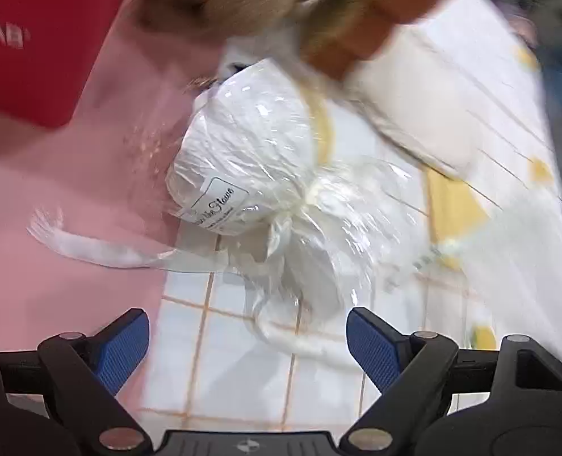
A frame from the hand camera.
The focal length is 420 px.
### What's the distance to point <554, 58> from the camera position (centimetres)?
200.2 centimetres.

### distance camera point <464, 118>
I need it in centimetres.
32.5 centimetres.

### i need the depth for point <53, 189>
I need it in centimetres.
14.7 centimetres.

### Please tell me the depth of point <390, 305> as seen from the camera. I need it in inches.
9.3 inches.

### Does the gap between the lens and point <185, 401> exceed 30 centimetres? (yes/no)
No.

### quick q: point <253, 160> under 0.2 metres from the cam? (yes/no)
Yes.

